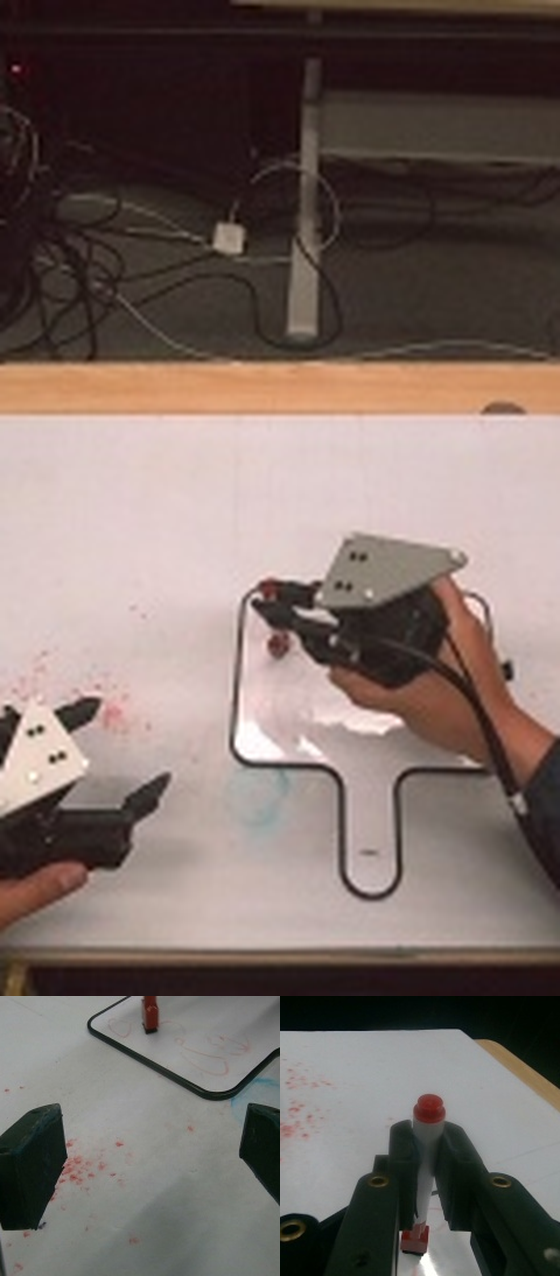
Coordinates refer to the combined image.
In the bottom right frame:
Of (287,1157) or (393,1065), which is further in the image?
(393,1065)

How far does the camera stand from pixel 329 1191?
18.3 cm

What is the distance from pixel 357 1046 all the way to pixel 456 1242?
278mm

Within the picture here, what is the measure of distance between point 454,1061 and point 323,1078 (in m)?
0.193

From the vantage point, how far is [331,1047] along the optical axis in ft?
1.062

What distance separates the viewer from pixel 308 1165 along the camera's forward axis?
0.635 ft

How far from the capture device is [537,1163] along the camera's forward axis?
26.3 centimetres

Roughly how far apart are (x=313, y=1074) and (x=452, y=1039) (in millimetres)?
251

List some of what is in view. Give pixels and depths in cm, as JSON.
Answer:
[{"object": "marker", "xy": [426, 1148], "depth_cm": 9.4}]

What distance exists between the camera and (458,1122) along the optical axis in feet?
0.911

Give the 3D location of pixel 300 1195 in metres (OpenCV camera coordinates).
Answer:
(-0.085, 0.042, 0.175)

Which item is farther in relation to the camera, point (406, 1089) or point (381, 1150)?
point (406, 1089)

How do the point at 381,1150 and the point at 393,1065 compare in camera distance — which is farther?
the point at 393,1065

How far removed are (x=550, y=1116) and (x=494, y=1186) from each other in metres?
0.302

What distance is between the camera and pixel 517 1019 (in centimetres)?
123.3

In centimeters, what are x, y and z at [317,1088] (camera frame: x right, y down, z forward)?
(-10.8, -5.0, 26.1)

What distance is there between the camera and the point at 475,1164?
0.078 m

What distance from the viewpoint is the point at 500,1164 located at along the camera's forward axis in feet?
0.815
